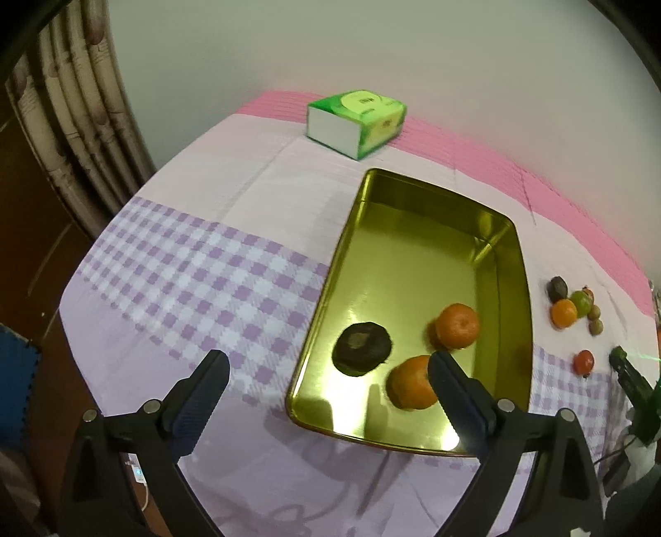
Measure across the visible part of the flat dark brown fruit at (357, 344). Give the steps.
True size ≈ 3.6 cm
Edges: (346, 327), (374, 369)
Size in the image = √((374 − 346)² + (369 − 327)²) = 50 px
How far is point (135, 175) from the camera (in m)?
0.783
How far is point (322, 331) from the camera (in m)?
0.199
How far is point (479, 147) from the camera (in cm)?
38.3
